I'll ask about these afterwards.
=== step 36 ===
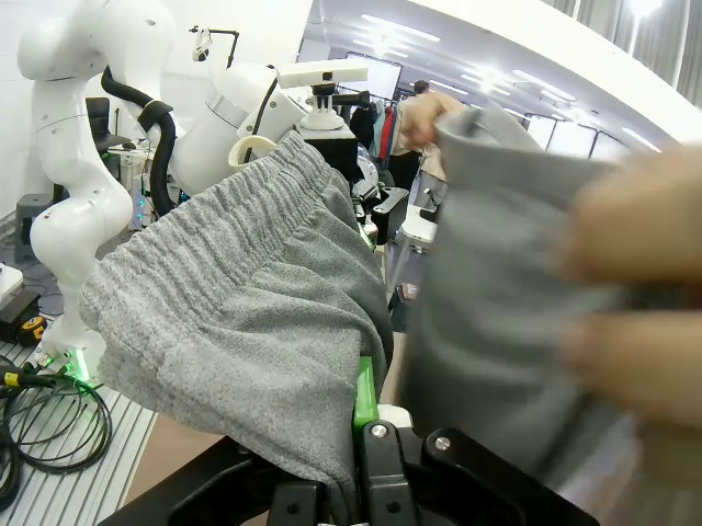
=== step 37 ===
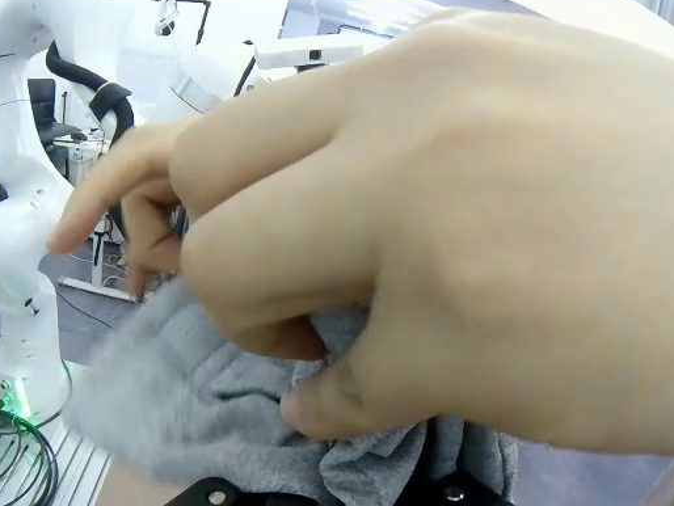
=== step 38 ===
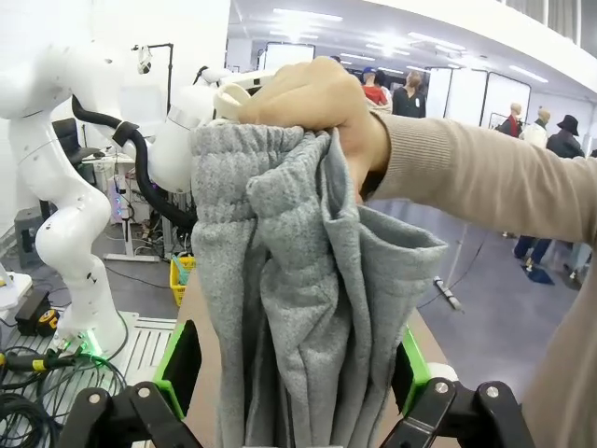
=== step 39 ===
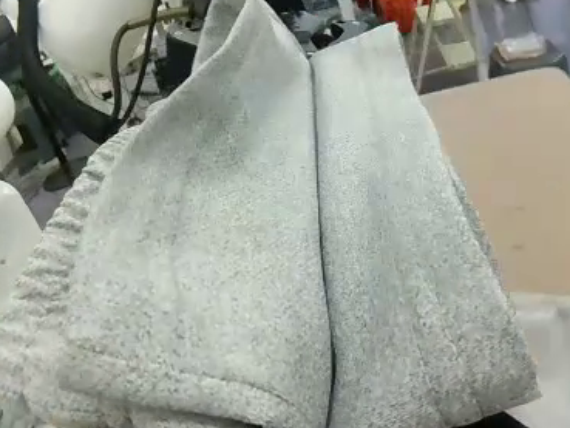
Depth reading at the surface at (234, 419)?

0.10 m.

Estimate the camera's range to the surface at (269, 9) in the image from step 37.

3.53 m.

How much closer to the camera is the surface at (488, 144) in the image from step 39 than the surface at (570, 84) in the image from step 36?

3.23 m.

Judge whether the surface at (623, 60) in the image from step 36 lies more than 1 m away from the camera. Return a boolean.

True

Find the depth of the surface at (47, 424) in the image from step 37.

0.69 m.

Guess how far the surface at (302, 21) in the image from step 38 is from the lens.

4.68 m.

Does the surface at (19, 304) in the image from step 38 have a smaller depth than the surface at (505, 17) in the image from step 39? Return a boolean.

True

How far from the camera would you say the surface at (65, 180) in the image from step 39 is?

3.09 m.

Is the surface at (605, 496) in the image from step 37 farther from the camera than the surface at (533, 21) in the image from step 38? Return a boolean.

False

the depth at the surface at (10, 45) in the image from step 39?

2.92 m.

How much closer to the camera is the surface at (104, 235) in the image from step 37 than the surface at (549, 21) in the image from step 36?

0.82 m.

